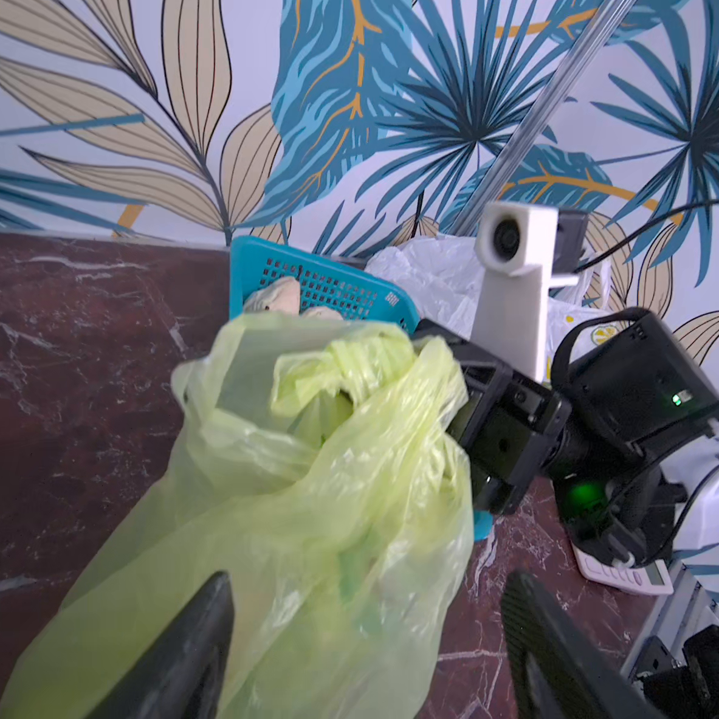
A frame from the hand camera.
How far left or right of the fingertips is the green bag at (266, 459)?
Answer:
Left 37 mm.
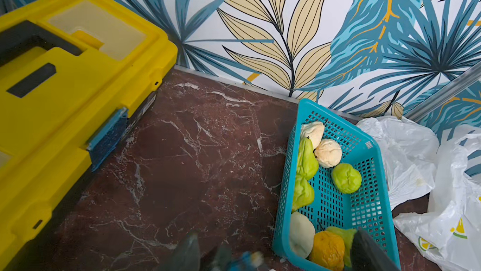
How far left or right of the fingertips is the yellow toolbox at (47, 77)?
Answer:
Left 249 mm.
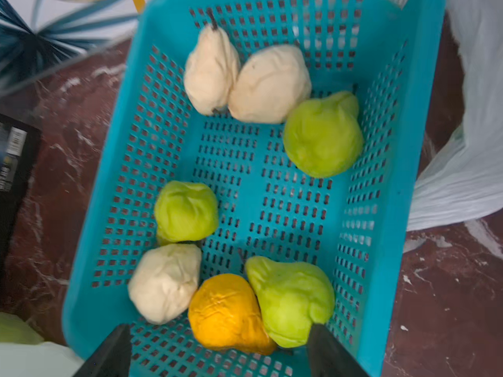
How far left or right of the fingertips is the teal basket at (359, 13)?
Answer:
Right 117 mm.
